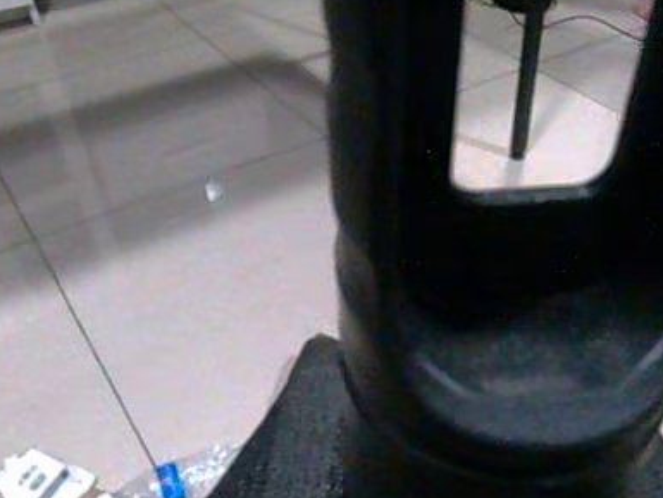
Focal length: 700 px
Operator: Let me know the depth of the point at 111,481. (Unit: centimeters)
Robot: roughly 79.8 cm
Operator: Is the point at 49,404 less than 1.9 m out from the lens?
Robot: yes
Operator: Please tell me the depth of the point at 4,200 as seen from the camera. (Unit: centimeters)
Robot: roughly 122.7 cm
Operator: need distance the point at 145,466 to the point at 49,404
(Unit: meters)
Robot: roughly 0.170 m
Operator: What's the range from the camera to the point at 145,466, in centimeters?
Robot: roughly 81.1 cm
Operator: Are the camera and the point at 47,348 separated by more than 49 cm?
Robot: yes
